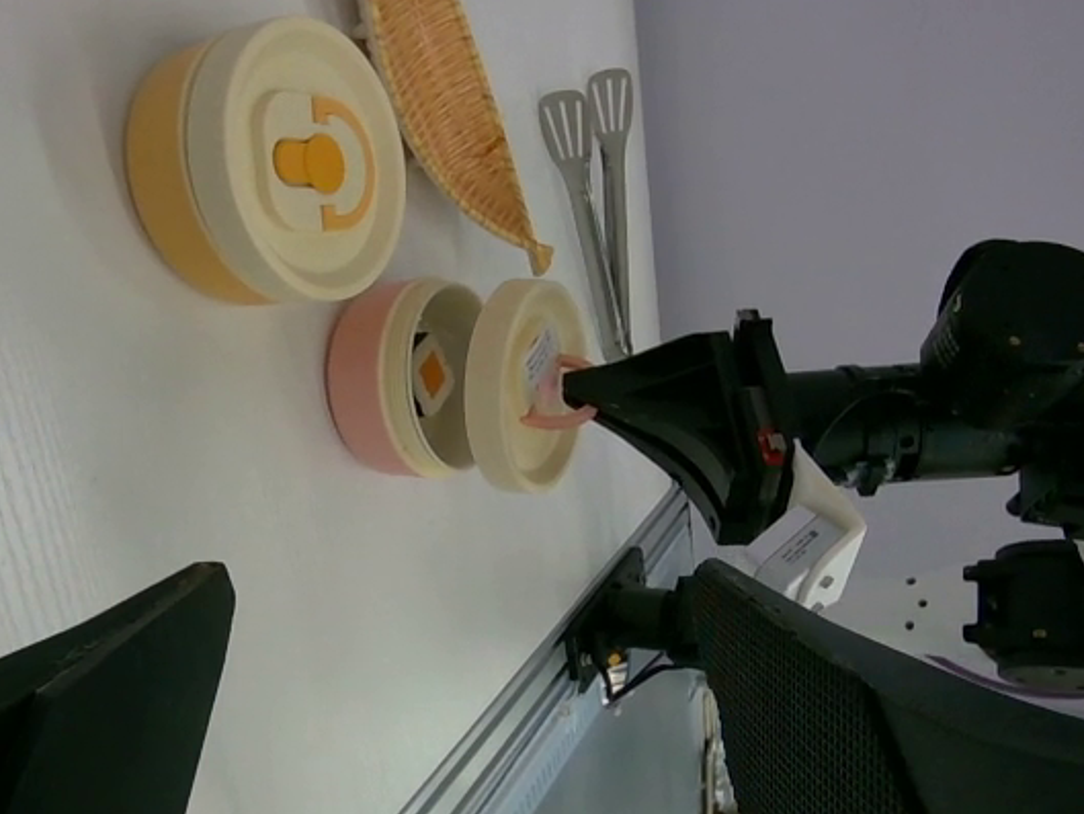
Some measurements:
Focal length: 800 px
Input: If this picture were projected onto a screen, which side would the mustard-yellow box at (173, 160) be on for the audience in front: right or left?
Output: left
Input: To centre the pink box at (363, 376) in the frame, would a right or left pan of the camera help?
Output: left
